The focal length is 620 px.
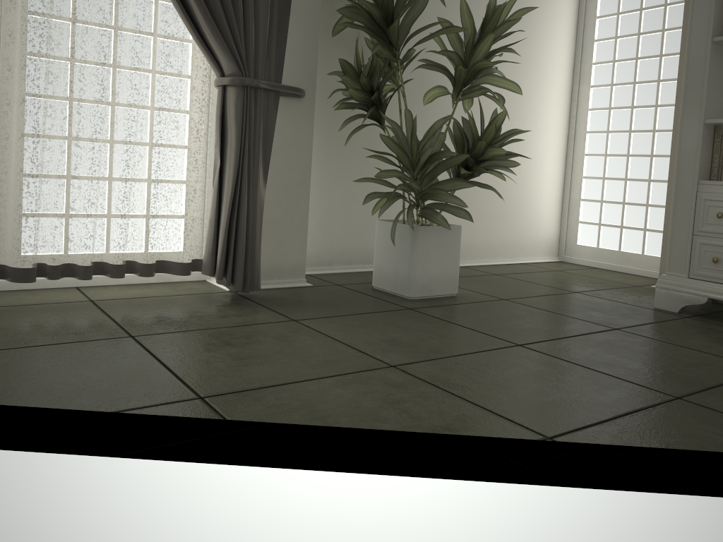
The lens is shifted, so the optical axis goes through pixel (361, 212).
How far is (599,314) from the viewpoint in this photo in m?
2.90

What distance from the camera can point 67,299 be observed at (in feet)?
8.31

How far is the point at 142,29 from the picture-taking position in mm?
2509

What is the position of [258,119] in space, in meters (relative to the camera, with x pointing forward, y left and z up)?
(2.68, 0.44, 0.40)

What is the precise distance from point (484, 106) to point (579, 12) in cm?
124

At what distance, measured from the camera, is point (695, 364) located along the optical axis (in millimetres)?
2155

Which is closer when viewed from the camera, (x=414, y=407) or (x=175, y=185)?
(x=414, y=407)

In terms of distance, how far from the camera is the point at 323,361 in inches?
75.7

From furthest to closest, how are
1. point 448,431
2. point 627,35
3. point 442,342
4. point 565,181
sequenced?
point 565,181 > point 627,35 > point 442,342 > point 448,431

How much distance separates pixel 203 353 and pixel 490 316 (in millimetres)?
1308

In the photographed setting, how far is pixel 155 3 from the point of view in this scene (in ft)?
8.59

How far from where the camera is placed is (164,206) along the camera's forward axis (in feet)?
8.86

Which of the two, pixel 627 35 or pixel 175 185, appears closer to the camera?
pixel 175 185

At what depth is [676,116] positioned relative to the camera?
3754 millimetres

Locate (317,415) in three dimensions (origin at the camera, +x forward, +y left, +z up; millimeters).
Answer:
(1500, 106, -489)

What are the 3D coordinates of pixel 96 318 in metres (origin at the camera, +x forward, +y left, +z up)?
(2.26, 0.96, -0.39)

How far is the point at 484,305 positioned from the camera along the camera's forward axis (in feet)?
9.62

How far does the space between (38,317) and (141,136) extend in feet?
2.75

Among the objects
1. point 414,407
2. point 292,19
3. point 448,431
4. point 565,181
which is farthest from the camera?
point 565,181

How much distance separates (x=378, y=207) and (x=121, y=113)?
4.22 ft

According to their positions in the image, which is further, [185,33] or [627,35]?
[627,35]

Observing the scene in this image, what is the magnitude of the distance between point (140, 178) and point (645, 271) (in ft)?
11.0

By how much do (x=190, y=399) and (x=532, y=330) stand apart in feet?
4.79
